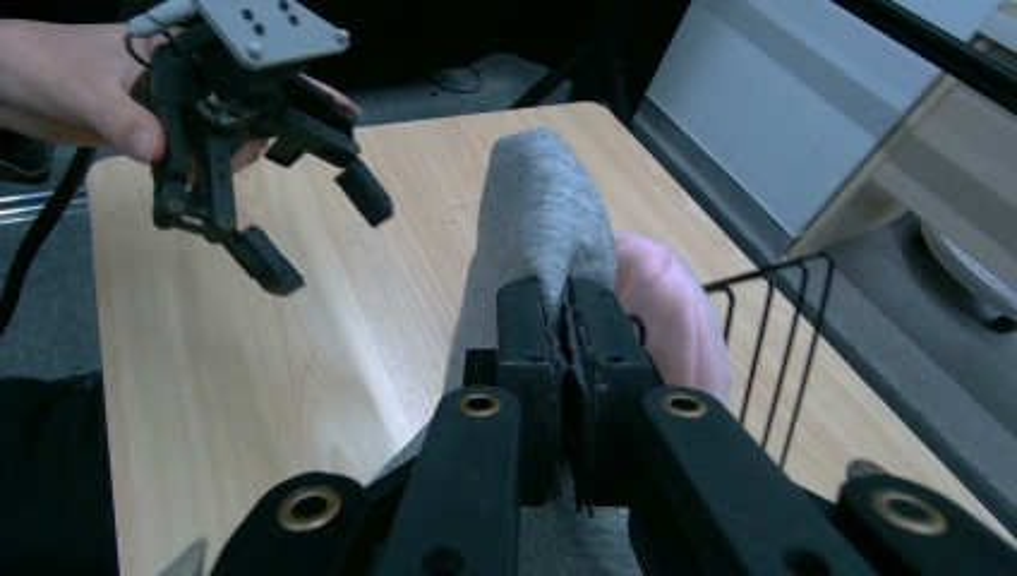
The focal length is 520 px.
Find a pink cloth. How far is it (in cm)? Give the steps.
Position in the image: (658, 291)
Endpoints: (646, 330), (707, 296)
Apparent size = sqrt((707 - 646)^2 + (330 - 296)^2) = 70 px
Actual size ≈ 3.3 cm
Distance from the camera = focal length * actual size / apparent size = 520 * 3.3 / 70 = 24.5 cm
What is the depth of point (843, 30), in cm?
124.3
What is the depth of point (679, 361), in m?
0.247
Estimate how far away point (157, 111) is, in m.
0.248
